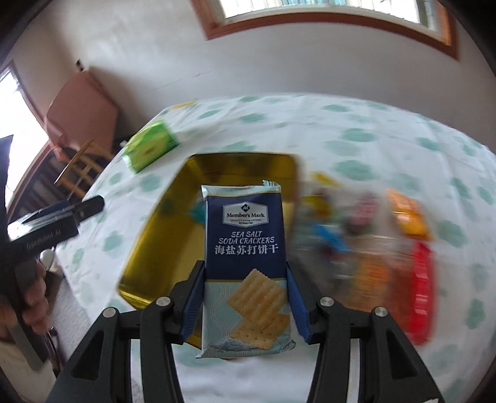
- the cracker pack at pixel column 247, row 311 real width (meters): 0.049
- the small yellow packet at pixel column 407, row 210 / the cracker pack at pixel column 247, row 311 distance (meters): 0.207
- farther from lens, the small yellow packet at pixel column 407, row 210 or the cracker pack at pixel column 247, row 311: small yellow packet
